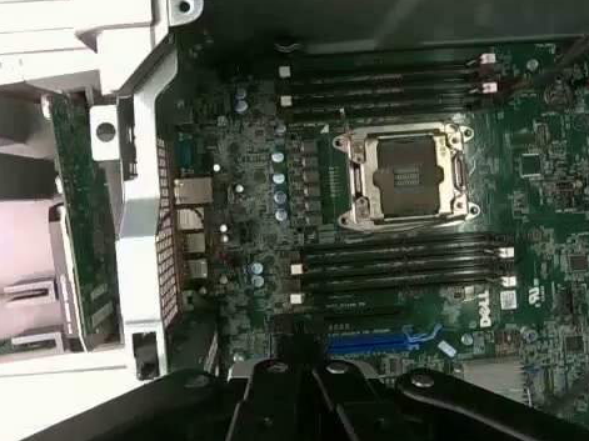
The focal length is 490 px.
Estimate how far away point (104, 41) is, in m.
0.209
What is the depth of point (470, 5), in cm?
27.9
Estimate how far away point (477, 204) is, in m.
0.358
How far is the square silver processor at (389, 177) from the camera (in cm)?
35.5
